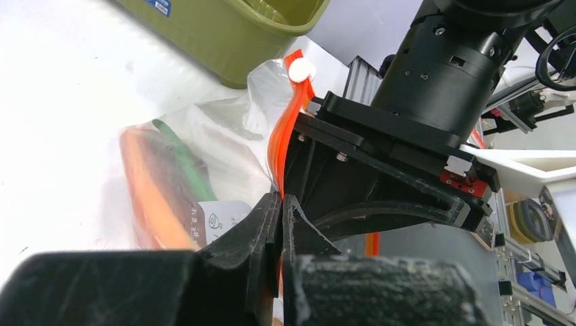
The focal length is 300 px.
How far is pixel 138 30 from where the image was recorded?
17.83 inches

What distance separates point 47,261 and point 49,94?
43.2cm

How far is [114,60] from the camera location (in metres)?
0.415

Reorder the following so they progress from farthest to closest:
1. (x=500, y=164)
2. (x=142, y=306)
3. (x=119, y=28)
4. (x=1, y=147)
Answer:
(x=119, y=28) → (x=1, y=147) → (x=500, y=164) → (x=142, y=306)

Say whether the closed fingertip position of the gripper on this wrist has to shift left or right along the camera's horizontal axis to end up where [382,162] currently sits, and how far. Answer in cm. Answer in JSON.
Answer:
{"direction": "right", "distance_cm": 4.7}

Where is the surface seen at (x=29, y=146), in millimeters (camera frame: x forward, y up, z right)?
(326, 23, -294)

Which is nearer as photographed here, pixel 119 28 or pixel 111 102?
pixel 111 102

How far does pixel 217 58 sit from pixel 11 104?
0.251 m

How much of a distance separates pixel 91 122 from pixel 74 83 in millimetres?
58

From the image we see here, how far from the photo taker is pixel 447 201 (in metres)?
0.119

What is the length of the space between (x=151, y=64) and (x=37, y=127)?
172 mm

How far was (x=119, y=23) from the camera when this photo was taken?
1.448ft

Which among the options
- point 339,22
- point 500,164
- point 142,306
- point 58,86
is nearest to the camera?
point 142,306

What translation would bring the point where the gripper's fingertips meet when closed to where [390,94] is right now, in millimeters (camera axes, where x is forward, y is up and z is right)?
(6, 55, 57)

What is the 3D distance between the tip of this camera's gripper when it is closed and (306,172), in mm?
24

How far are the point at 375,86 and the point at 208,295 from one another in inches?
29.92

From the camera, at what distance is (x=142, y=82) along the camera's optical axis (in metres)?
0.425

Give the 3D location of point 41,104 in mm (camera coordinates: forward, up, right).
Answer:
(347, 74, -299)

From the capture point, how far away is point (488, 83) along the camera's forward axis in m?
0.146

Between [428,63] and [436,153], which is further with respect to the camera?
[428,63]

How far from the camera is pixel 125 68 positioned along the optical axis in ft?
1.374

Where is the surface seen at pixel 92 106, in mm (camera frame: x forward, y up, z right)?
(376, 77, -257)

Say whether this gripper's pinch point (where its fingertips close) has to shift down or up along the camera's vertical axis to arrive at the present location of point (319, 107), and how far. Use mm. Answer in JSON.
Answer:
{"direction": "up", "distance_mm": 49}

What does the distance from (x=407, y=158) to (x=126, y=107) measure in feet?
1.279

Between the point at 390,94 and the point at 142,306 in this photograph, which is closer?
the point at 142,306

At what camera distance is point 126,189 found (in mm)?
360

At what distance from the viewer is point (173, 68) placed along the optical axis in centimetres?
45.9
